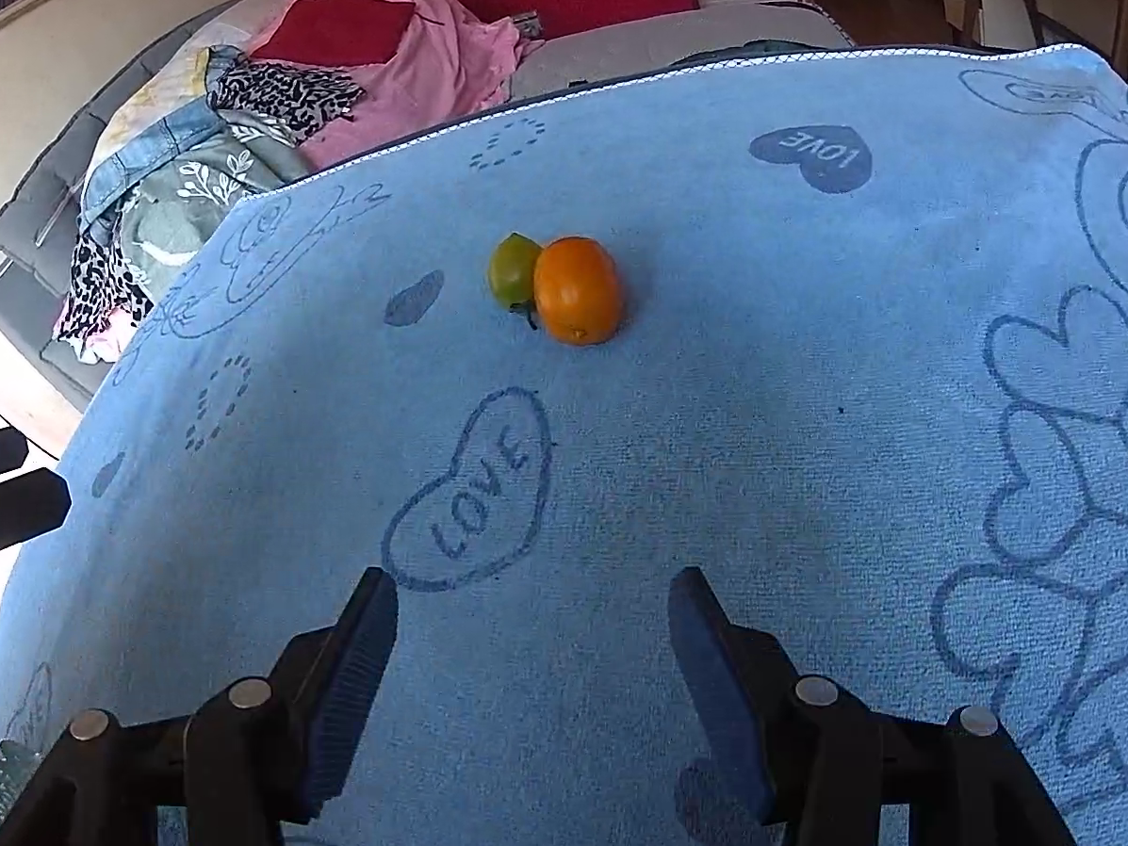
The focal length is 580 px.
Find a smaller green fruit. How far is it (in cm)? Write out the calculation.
Pixel: (514, 268)
Opposite edges: (506, 309), (518, 233)
Span in the image = sqrt((518 - 506)^2 + (309 - 233)^2) = 77 px
Real span ≈ 3.3 cm
Distance from the camera = focal length * real span / span in the image = 580 * 3.3 / 77 = 24.9 cm
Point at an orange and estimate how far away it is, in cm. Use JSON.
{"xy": [578, 288], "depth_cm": 20.0}
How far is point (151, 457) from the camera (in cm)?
29.3
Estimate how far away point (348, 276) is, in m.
0.32
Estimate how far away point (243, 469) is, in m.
0.25
